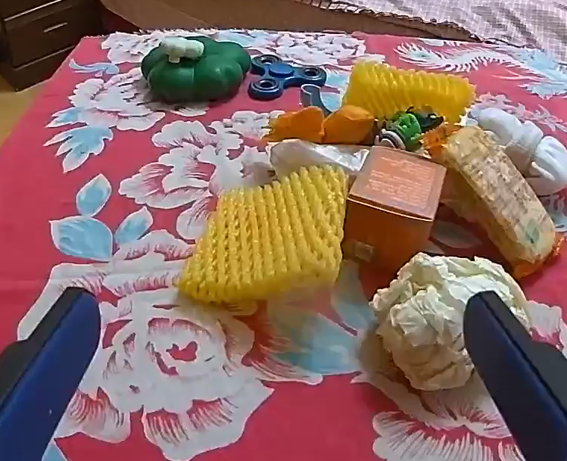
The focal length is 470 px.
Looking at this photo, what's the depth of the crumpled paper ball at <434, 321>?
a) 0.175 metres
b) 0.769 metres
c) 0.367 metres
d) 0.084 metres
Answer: a
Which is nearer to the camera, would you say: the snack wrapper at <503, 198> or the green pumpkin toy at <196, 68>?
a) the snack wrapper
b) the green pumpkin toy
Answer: a
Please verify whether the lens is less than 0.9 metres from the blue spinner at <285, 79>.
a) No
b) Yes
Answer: b
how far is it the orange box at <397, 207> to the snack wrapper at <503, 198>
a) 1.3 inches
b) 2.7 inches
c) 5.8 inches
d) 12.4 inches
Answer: b
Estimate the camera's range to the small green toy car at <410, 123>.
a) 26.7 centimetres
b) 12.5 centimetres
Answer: a
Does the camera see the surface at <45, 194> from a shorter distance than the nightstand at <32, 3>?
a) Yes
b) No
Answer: a
